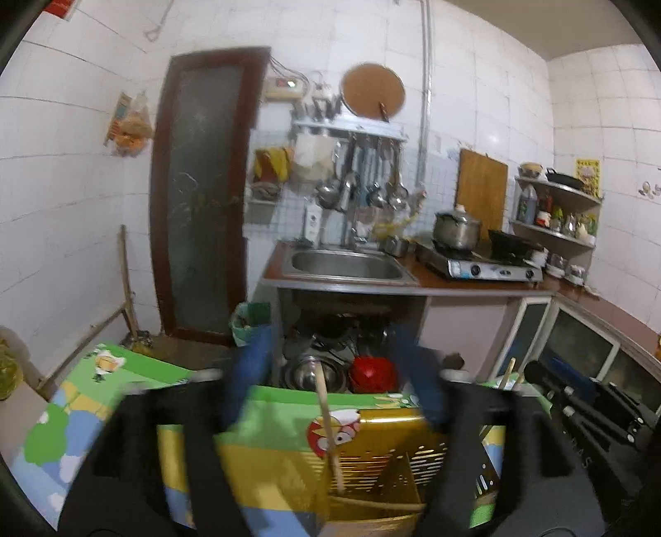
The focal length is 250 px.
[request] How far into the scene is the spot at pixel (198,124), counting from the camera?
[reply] Roughly 114.7 centimeters from the viewpoint.
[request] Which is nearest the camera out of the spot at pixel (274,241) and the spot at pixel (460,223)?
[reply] The spot at pixel (460,223) is closer to the camera.
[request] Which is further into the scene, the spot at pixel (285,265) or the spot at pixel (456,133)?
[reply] I think the spot at pixel (456,133).
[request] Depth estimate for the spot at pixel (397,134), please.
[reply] 118.6 centimeters or so.
